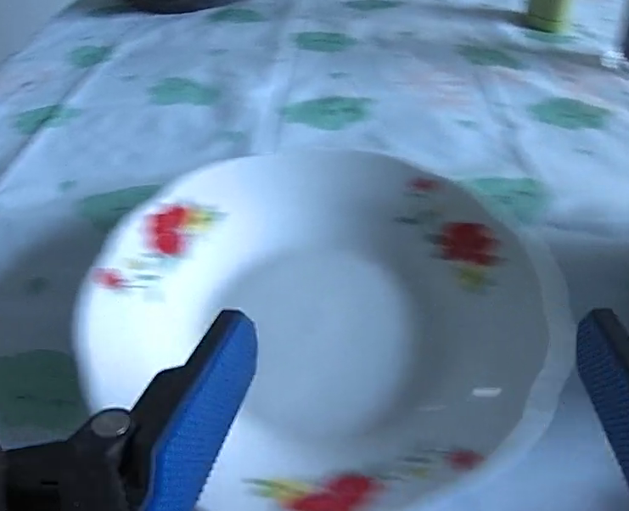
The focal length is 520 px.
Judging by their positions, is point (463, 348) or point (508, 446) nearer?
point (508, 446)

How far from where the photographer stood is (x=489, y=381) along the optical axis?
178 mm

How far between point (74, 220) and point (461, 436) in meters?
0.236

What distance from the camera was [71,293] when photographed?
0.243 m

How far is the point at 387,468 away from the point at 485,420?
0.120ft

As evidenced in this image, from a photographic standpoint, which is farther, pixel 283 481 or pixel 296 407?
pixel 296 407

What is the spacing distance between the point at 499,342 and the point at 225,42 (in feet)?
1.290

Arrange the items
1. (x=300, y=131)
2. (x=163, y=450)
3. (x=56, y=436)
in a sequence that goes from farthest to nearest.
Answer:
(x=300, y=131) → (x=56, y=436) → (x=163, y=450)

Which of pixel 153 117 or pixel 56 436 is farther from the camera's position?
pixel 153 117

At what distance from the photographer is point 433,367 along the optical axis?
0.653ft

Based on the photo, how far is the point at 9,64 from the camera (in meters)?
0.458

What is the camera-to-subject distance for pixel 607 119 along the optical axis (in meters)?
0.353

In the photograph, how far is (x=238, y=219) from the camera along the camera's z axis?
24.3 cm

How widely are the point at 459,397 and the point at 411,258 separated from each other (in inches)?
2.78

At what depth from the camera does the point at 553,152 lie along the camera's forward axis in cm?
32.1

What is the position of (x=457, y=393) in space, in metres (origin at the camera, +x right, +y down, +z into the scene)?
(0.051, 0.052, 0.183)

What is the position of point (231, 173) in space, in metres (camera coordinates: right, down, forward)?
(-0.040, -0.038, 0.242)

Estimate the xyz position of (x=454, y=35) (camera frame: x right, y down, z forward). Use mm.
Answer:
(135, -218, 468)

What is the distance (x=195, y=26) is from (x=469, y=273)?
1.378ft

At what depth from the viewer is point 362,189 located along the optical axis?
245mm

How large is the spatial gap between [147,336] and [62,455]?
0.119 meters

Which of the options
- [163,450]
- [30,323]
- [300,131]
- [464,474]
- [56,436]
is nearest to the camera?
[163,450]

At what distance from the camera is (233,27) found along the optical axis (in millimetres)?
488
